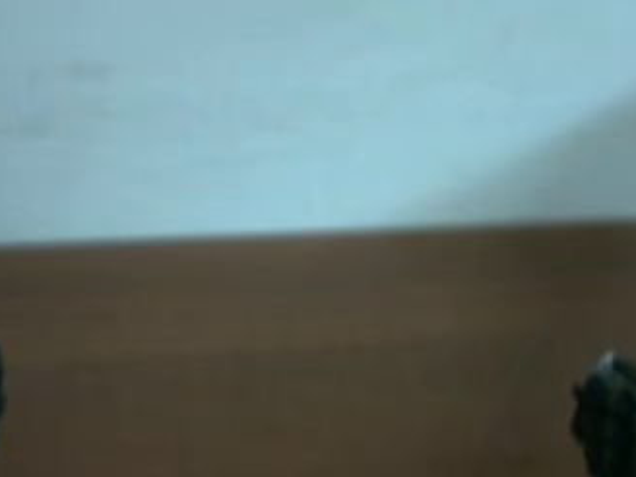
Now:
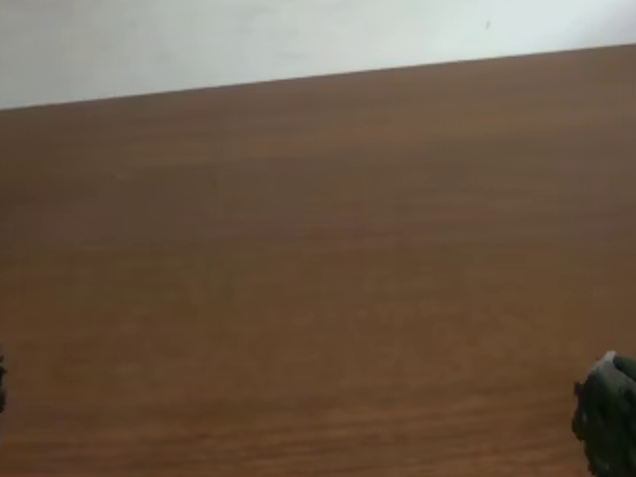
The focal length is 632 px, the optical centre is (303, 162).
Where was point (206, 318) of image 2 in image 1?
out of view
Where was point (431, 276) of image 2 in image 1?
out of view
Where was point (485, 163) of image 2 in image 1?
[280, 386]
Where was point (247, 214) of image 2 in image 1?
[20, 451]
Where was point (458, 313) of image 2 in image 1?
out of view
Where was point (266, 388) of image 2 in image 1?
out of view
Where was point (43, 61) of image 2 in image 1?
out of view
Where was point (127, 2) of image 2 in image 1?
out of view
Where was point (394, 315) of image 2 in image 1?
out of view
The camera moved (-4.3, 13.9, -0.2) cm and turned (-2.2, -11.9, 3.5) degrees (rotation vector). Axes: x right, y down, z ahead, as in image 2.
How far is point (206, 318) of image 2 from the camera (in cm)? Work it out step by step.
Match in image 1: out of view, so can't triangulate
Depth ≈ 34.6 cm
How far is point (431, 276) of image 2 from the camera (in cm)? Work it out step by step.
Match in image 1: out of view, so can't triangulate
Depth ≈ 35.3 cm
